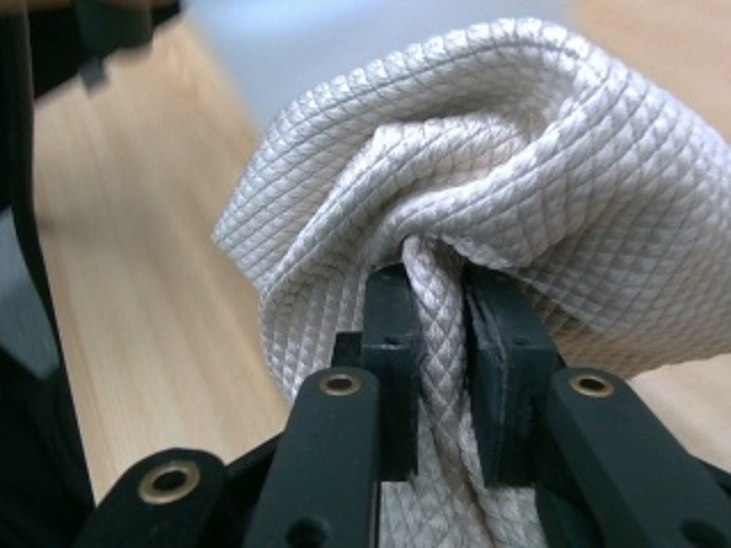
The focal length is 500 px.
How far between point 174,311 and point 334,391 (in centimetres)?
17.8

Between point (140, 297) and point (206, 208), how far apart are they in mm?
57

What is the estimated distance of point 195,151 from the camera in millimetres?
302

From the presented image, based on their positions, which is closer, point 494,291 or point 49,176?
point 494,291

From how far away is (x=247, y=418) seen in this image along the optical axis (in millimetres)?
182

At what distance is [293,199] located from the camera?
0.09 meters

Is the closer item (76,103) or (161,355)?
(161,355)

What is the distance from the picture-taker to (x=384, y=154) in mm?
83

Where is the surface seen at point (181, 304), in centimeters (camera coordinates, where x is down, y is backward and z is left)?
(1.4, -22.9, 8.3)

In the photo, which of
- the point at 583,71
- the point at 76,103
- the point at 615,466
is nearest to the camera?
the point at 615,466

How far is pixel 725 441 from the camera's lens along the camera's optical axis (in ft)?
0.42

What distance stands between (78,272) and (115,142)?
11.6 cm

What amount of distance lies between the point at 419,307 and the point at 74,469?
0.815ft

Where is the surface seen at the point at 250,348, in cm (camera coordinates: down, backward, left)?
(3.0, -20.1, 4.6)

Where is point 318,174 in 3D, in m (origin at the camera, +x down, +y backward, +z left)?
(-0.018, -0.089, 0.008)

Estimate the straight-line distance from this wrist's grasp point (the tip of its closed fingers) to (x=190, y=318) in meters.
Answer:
0.14

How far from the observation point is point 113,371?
21.9cm

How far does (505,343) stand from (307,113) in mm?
50

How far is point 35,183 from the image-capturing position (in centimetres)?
34.5

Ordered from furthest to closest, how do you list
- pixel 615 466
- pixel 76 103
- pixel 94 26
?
pixel 76 103 → pixel 94 26 → pixel 615 466

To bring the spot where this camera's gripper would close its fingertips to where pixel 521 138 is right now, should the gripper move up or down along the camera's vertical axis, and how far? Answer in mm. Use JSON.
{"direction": "up", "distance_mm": 29}

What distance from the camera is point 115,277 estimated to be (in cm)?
25.6

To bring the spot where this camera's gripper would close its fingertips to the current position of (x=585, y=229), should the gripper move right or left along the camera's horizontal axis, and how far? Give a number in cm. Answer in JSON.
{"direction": "right", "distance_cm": 2.1}

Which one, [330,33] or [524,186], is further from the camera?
[330,33]

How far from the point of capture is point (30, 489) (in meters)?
0.25

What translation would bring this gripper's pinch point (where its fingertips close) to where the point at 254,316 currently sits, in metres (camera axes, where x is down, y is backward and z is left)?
(0.011, -0.098, 0.061)

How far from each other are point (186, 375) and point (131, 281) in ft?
0.24
